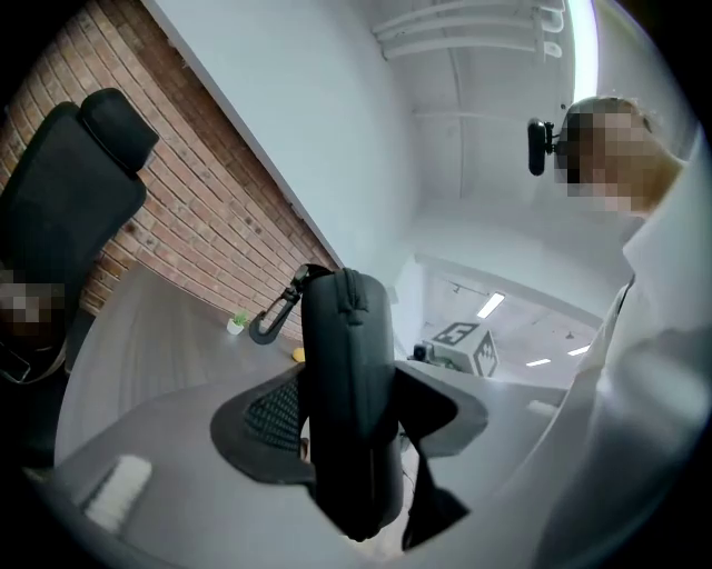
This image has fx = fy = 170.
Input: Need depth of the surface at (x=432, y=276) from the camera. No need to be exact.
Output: 3.5 m
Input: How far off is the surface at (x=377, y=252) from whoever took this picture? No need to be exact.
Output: 1.5 m
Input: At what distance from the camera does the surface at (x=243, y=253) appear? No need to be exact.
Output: 0.8 m
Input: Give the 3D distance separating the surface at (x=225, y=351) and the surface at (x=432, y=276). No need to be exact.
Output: 3.8 m
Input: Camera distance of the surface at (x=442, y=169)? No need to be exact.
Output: 1.7 m
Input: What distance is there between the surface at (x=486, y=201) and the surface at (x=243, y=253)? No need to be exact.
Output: 2.6 m
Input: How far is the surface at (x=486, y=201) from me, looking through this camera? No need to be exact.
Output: 1.7 m
